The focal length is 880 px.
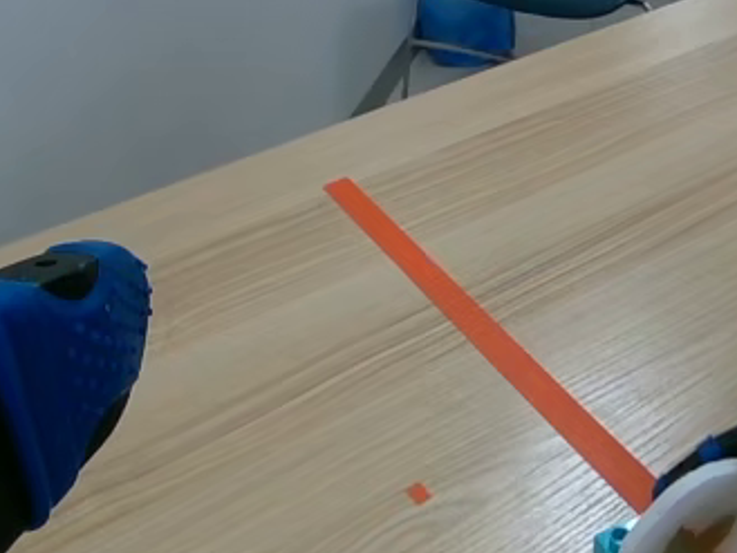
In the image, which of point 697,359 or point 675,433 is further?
point 697,359

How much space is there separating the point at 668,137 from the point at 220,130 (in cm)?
92.8

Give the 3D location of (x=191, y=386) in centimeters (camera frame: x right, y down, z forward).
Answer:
(-9.1, 5.6, 46.6)

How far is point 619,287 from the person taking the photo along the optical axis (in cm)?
49.3

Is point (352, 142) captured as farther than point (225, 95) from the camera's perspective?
No

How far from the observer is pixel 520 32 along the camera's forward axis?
2.095 m

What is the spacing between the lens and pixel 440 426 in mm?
431

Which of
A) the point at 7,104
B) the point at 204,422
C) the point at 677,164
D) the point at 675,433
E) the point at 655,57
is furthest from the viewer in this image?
the point at 7,104

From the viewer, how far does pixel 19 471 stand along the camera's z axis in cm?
9.7

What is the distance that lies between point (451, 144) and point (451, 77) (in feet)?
5.389

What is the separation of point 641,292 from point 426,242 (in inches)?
5.18

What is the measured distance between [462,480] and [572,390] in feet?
0.252

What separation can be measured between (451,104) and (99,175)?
0.636m

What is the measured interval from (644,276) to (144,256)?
0.299 meters

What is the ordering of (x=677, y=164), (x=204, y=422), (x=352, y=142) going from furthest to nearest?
(x=352, y=142), (x=677, y=164), (x=204, y=422)

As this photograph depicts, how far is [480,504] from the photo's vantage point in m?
0.396

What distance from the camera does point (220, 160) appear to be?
1.430m

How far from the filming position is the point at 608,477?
39.9cm

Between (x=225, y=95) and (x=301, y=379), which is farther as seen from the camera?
(x=225, y=95)

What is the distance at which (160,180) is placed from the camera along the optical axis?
4.204ft

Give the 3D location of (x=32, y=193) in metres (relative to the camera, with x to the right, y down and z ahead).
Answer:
(-0.384, -0.096, 1.037)

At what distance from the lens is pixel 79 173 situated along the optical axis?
3.637ft

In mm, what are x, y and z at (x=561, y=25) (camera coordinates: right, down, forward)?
(455, -594, 2036)
